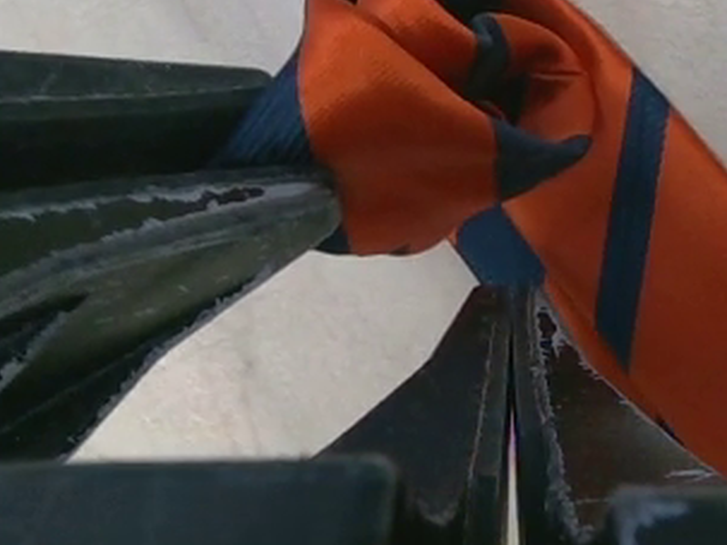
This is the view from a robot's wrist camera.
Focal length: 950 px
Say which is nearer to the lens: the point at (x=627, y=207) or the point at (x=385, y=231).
The point at (x=385, y=231).
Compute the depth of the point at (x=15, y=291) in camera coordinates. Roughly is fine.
Roughly 3 in.
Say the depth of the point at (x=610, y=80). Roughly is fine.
Roughly 6 in.
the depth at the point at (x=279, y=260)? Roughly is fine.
Roughly 5 in.
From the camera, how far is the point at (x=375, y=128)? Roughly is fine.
Roughly 4 in.
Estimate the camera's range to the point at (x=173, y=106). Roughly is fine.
Roughly 4 in.
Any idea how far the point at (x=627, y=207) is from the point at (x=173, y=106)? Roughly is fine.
Roughly 3 in.
